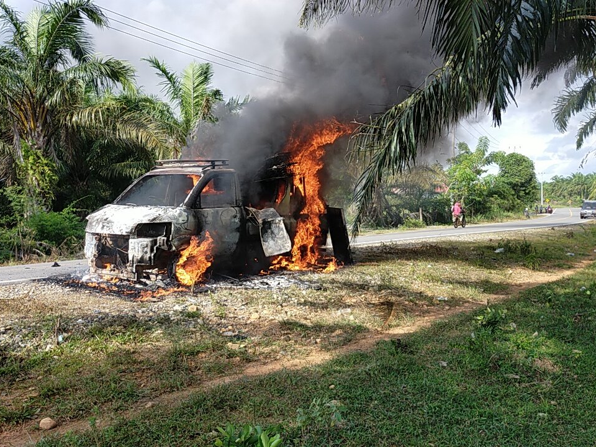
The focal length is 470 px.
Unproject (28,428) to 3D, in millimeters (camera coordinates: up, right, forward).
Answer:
(-1396, -1833, 3217)

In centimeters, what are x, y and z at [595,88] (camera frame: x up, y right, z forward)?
(347, 764, 1179)

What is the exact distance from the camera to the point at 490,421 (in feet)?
10.4

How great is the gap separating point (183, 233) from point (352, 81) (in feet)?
14.1

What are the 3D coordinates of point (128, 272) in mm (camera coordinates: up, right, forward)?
(-709, -2437, 6761)

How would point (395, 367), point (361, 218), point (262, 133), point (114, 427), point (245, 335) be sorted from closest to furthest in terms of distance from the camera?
point (114, 427)
point (395, 367)
point (245, 335)
point (361, 218)
point (262, 133)

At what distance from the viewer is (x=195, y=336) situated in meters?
5.11

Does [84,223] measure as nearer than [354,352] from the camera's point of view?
No

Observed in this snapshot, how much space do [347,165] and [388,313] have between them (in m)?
5.45

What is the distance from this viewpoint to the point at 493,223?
2942 cm

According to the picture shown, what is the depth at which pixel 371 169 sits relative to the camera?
634cm

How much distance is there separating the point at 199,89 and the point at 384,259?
956 centimetres

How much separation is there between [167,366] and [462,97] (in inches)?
182

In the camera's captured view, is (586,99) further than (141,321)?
Yes

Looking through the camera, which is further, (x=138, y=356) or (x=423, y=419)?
(x=138, y=356)

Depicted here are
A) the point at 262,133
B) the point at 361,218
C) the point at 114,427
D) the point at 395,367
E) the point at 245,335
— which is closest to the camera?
the point at 114,427

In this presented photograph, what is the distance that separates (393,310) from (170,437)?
4138 millimetres

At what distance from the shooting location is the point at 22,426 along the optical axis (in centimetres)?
324

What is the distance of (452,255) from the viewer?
38.3 ft

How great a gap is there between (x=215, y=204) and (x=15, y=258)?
6822 mm

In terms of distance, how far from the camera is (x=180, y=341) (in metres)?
4.95

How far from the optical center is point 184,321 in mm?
5558

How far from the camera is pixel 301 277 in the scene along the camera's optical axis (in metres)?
8.24
